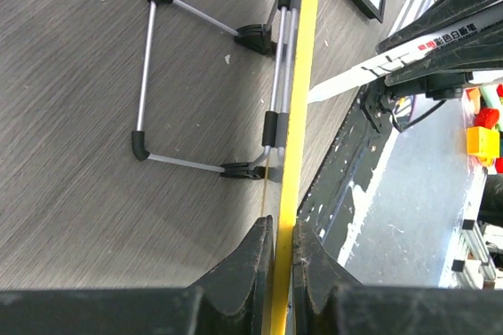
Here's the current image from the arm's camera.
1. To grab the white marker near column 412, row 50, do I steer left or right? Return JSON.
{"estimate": "right"}
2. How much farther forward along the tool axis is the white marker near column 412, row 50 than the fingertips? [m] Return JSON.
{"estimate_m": 0.09}
